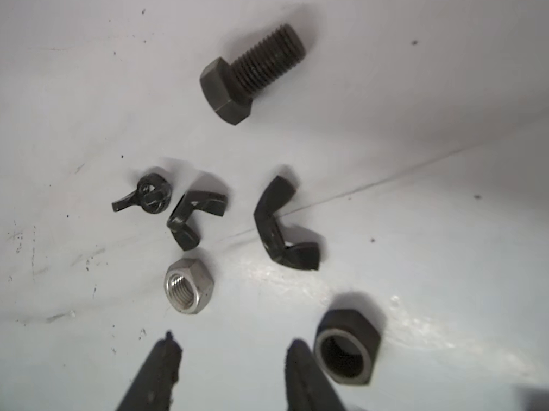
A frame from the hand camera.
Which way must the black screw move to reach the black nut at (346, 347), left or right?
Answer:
Right.
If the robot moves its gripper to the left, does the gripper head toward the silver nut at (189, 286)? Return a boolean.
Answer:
True
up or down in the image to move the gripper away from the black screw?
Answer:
Down.
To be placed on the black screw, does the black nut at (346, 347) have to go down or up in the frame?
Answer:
Up.
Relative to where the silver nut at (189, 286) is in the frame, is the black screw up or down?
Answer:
Up.
